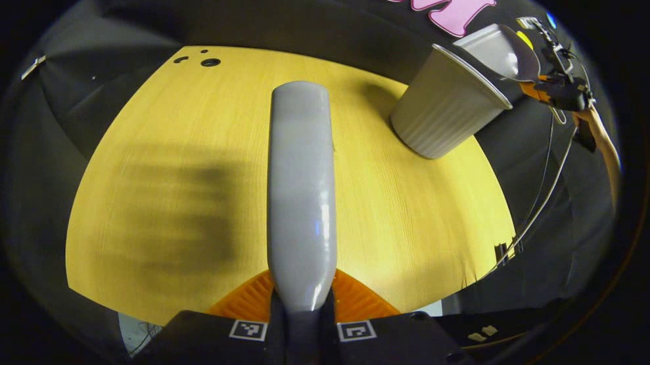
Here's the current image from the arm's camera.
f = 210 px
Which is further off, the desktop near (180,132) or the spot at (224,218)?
The desktop near (180,132).
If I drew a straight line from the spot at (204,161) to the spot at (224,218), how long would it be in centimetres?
10.9 centimetres.
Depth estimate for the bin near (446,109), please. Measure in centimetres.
33.2 centimetres.
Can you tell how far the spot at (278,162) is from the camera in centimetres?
11.4 centimetres.
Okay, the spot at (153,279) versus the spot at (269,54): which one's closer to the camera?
The spot at (153,279).
